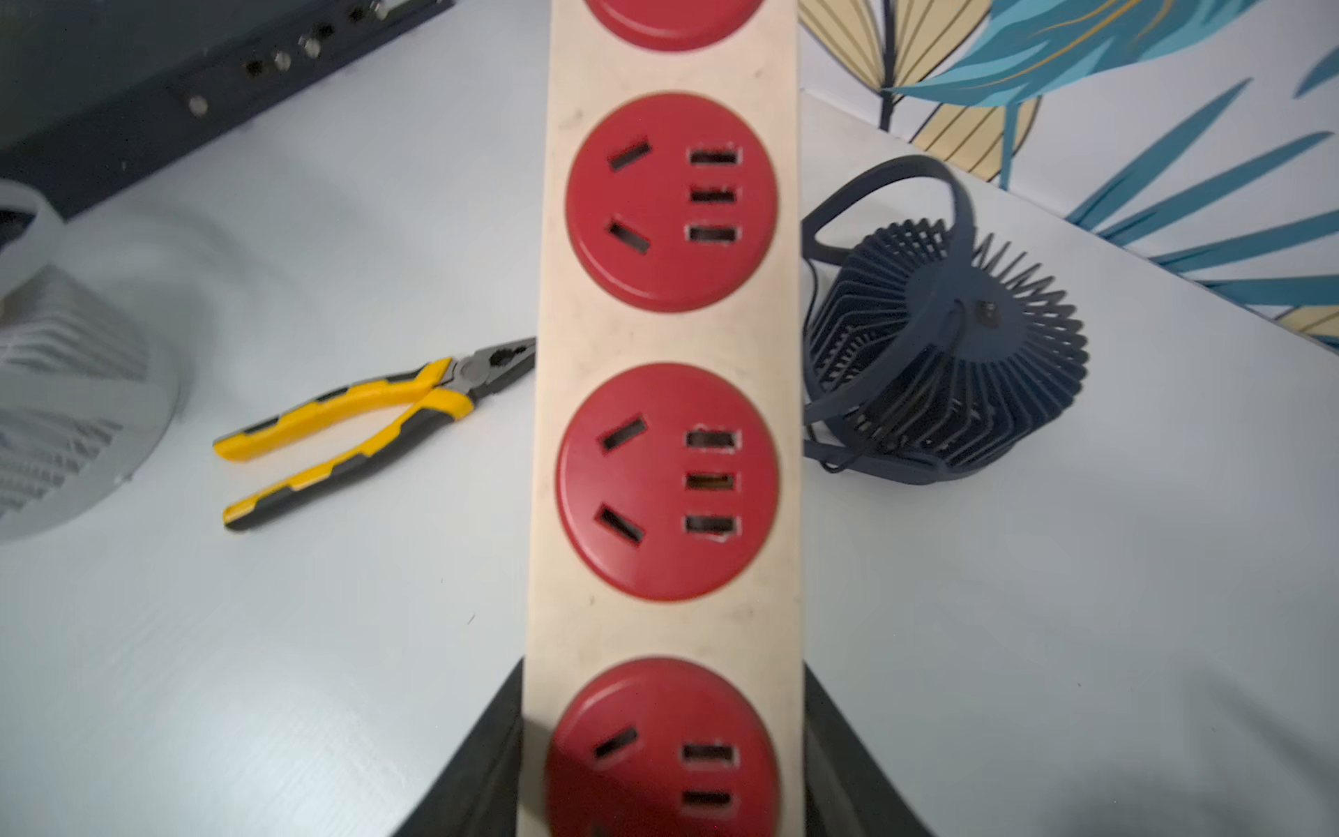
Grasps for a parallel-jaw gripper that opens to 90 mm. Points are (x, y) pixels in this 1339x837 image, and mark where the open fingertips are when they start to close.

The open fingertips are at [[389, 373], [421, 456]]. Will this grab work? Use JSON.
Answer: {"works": true}

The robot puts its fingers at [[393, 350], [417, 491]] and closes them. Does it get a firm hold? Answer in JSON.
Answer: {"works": true}

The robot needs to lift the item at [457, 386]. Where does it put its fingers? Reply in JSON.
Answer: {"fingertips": [[383, 372], [414, 466]]}

